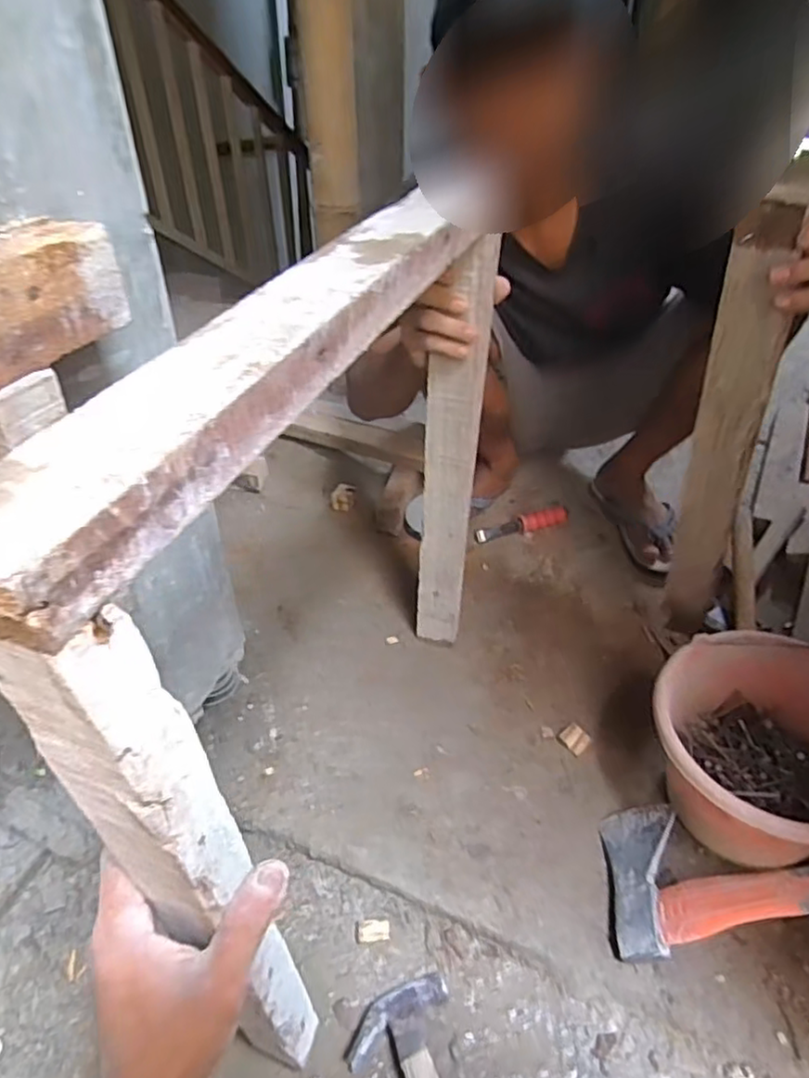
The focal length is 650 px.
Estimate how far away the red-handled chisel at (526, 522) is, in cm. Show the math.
Edges: (473, 539), (568, 513)
Actual size: about 17.1 cm
Size in the image = sqrt((568 - 473)^2 + (539 - 513)^2) = 98 px
Depth = focal length * actual size / size in the image = 650 * 17.1 / 98 = 113.4 cm
